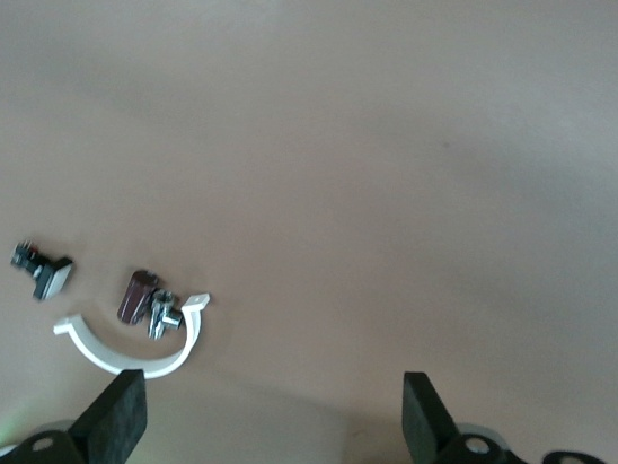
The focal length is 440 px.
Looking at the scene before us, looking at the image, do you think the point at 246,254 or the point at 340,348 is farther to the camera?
the point at 340,348

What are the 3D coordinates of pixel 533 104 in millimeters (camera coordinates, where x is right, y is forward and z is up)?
(207, 402, 117)

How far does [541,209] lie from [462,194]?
0.08 metres

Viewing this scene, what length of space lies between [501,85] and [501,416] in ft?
1.29

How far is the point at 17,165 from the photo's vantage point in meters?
0.47

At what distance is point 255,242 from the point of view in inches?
18.77

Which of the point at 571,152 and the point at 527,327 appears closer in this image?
the point at 571,152

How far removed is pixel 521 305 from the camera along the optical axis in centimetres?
48.1

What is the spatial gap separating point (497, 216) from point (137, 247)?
39.1 centimetres

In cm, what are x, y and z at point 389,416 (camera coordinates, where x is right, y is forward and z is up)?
(10.2, 55.4, -23.3)

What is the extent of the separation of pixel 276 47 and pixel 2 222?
14.67 inches

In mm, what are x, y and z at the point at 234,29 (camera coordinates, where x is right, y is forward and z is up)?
(-69, 397, 185)

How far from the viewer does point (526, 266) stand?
46.3cm

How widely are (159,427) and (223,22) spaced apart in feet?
1.70

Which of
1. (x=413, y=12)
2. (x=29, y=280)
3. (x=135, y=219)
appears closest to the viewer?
(x=413, y=12)

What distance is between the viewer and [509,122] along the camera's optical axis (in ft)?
1.34

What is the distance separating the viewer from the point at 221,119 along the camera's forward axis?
0.43 metres

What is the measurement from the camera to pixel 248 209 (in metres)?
0.46

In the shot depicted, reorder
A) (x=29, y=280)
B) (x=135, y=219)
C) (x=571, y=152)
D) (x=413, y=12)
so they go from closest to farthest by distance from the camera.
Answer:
(x=413, y=12)
(x=571, y=152)
(x=135, y=219)
(x=29, y=280)

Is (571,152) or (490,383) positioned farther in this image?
(490,383)

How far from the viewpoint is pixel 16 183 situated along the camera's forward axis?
0.47 meters

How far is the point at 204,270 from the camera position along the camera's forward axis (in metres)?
0.50

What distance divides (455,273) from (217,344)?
0.29m
